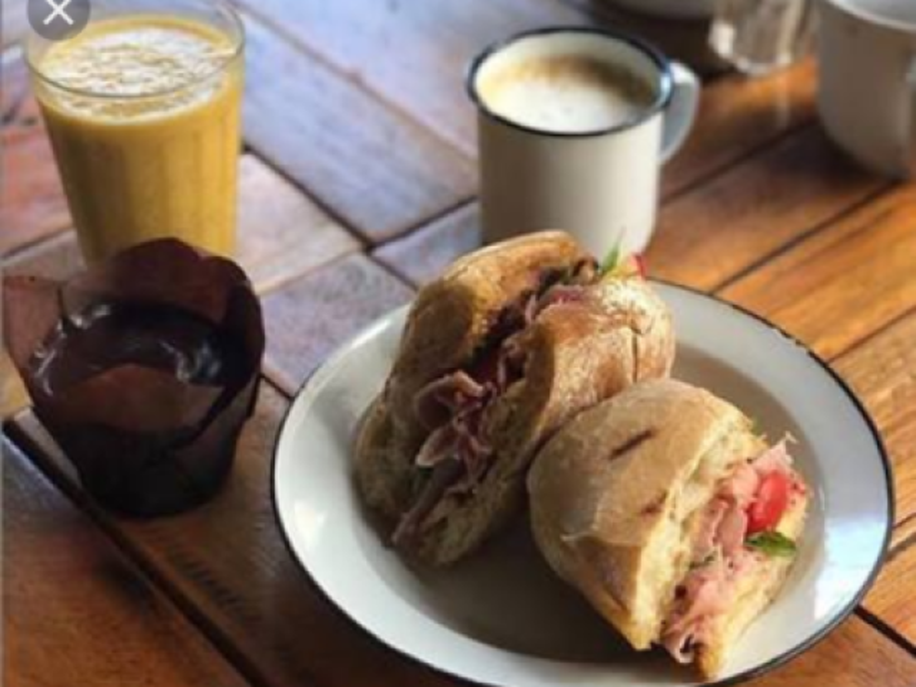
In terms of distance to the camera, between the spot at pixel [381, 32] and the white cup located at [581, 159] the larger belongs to the spot at pixel [381, 32].
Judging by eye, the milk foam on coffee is 111.7 centimetres from the camera.
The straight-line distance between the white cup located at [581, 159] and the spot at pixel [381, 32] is 21.5 centimetres.
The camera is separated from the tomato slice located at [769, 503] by 91.9 centimetres.
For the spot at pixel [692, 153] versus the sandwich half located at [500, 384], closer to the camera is the sandwich half located at [500, 384].
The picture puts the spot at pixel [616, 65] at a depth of 112.6 centimetres.
